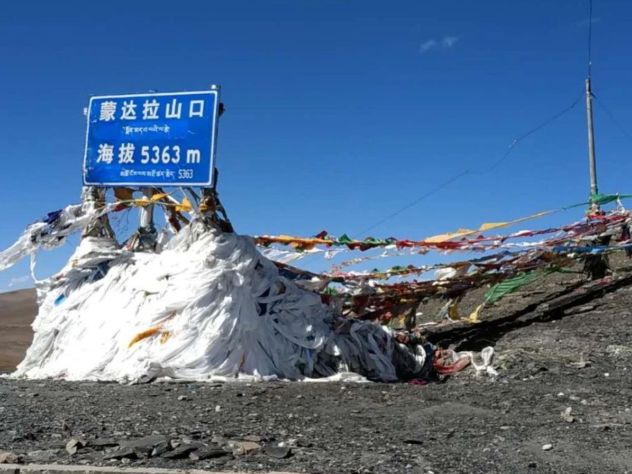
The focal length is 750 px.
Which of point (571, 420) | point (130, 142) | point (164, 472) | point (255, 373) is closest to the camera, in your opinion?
point (164, 472)

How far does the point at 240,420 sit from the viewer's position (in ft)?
26.5

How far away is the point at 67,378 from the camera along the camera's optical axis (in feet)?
37.6

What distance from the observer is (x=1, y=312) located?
3882 centimetres

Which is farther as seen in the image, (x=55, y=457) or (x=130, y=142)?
(x=130, y=142)

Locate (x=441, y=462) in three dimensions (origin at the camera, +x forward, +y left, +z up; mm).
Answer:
(6600, -1090, -1967)

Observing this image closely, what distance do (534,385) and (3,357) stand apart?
17794 millimetres

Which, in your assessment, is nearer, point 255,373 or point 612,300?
point 255,373

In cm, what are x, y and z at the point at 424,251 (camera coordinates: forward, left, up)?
(1324, -192, -25)

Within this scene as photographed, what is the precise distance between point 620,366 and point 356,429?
4.60 meters

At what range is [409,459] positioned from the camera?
6681 millimetres

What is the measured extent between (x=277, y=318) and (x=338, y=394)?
9.09 feet

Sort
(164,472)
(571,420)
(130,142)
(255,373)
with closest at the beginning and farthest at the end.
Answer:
(164,472)
(571,420)
(255,373)
(130,142)

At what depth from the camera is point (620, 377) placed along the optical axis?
9.85 metres

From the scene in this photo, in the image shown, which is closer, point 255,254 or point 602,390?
point 602,390

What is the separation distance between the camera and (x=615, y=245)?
1388 centimetres

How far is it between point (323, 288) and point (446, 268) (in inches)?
96.5

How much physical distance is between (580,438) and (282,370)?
5214 millimetres

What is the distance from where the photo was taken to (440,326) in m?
14.5

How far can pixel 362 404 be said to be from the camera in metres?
8.99

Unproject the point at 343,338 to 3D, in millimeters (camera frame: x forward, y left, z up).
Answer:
(12330, -442, -1665)

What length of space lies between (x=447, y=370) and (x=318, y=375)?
2.11 metres

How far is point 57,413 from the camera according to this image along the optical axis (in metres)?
8.42
